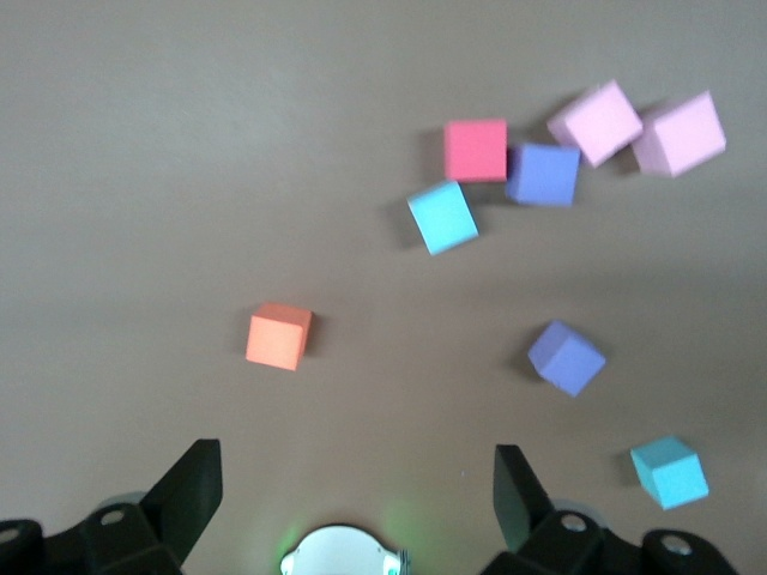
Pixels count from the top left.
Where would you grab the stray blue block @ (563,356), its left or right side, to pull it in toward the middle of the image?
left
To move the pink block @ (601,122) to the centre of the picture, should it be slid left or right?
left
